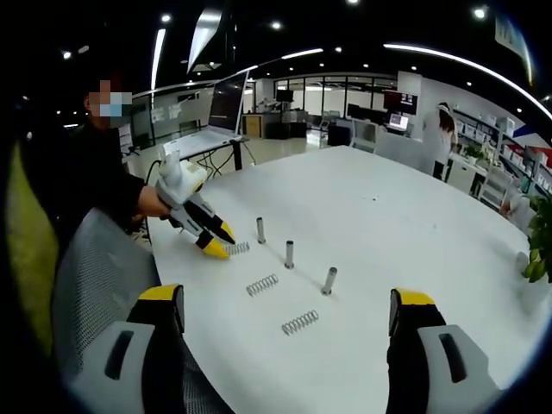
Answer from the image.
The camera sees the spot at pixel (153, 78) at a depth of 335 centimeters.
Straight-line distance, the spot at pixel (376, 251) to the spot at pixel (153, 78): 653 centimeters.
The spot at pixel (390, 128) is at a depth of 251 centimeters.
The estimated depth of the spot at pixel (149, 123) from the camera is 403 centimeters.
